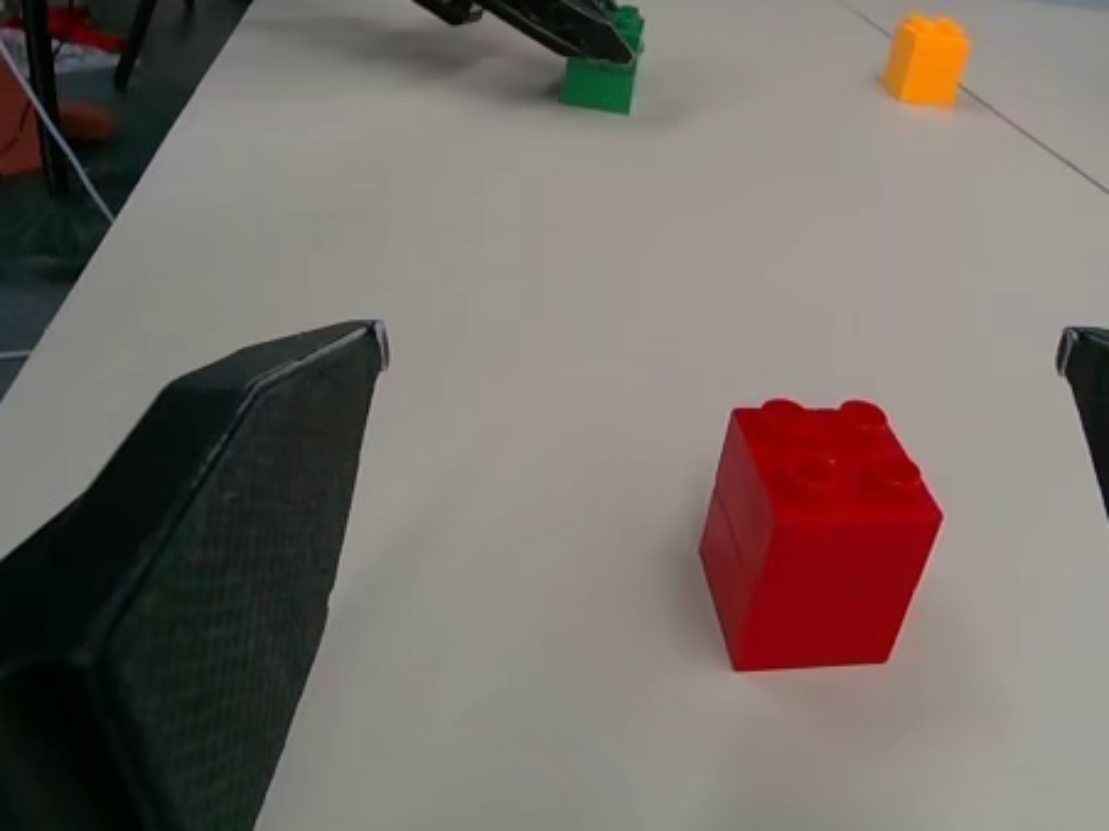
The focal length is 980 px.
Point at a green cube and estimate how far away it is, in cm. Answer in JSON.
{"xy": [593, 84], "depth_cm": 41.4}
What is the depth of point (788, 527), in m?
0.16
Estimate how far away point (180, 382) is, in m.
0.08
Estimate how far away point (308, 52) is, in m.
0.42
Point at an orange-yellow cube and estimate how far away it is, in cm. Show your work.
Position in the image: (928, 65)
Opposite edges: (918, 102), (938, 18)
Apparent size = √((938 − 918)² + (102 − 18)²) = 86 px
Real size ≈ 4.4 cm
Depth = focal length × real size / apparent size = 980 × 4.4 / 86 = 50.1 cm
